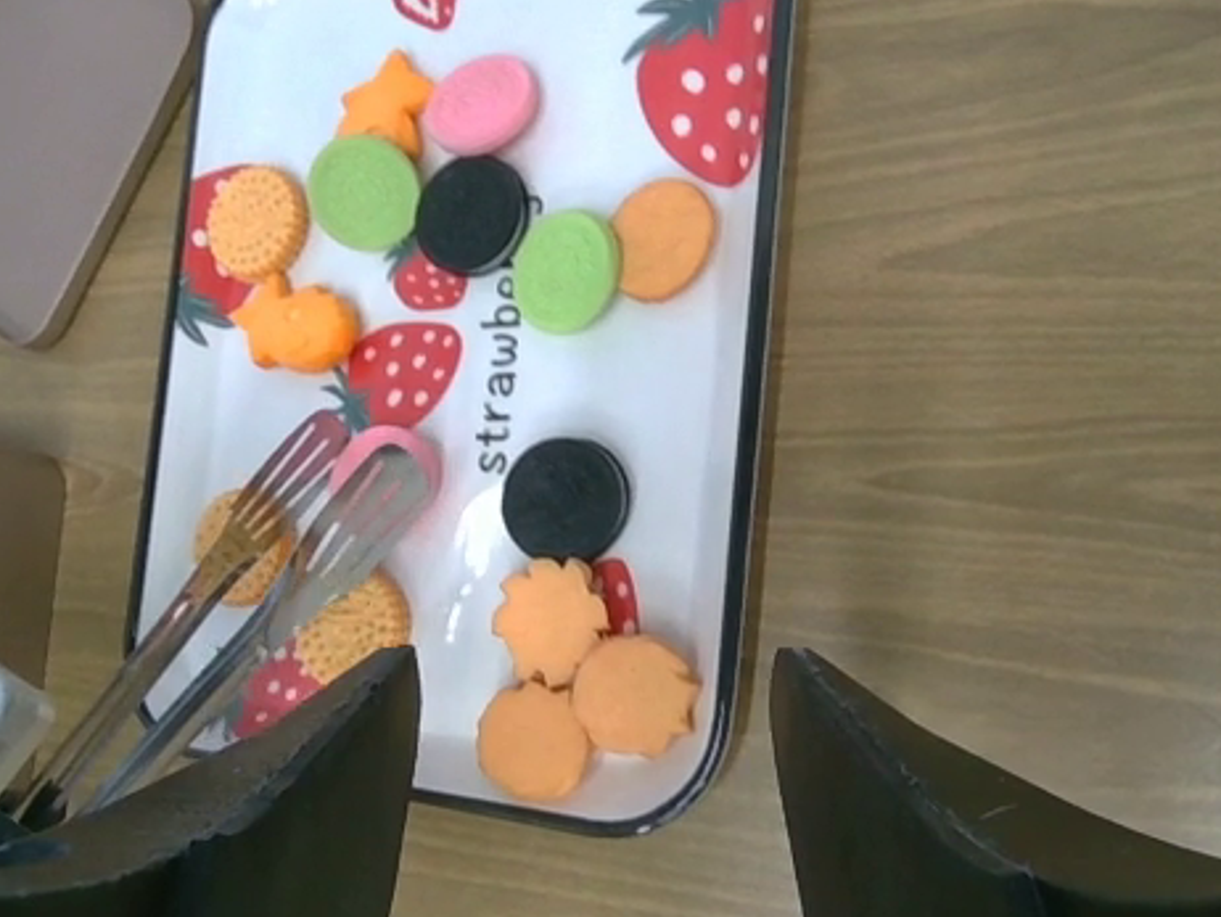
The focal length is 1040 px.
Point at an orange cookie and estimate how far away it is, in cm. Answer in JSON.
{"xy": [548, 619], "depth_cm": 35.8}
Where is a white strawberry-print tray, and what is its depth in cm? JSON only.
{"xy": [654, 54], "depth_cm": 37.8}
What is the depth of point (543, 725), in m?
0.35
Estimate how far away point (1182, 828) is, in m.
0.29
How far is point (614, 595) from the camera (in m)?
0.36
